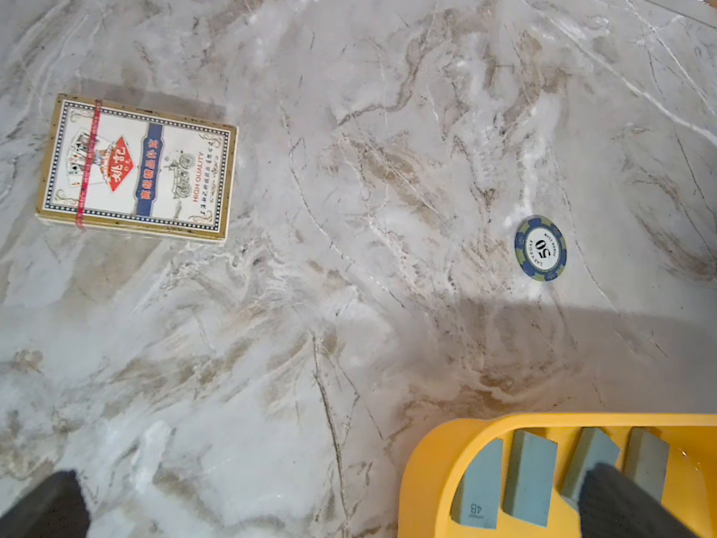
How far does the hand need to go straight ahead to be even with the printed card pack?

~16.7 centimetres.

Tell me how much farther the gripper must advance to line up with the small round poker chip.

~22.1 centimetres.

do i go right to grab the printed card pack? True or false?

False.

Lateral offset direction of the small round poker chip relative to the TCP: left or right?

Right.

